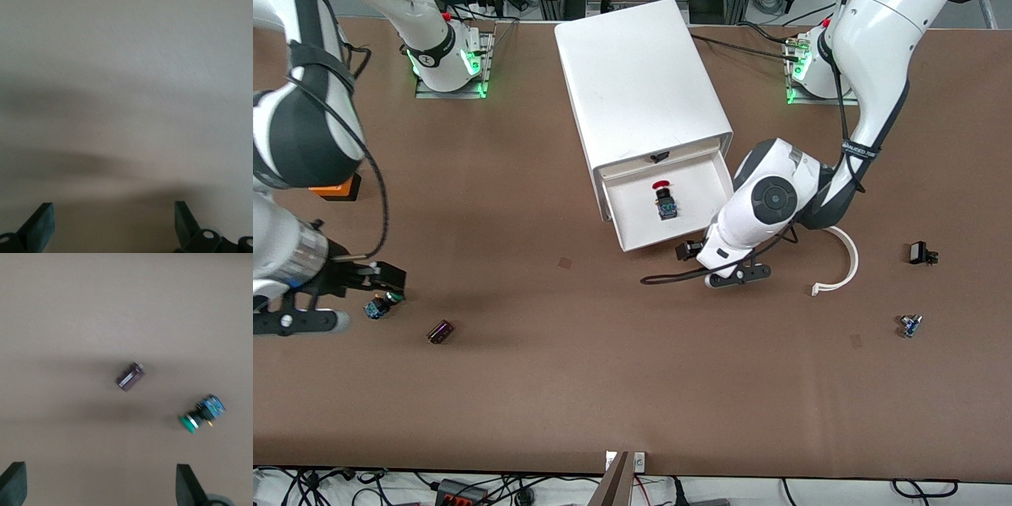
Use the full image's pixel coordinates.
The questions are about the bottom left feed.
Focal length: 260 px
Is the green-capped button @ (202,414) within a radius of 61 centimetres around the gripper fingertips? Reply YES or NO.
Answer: YES
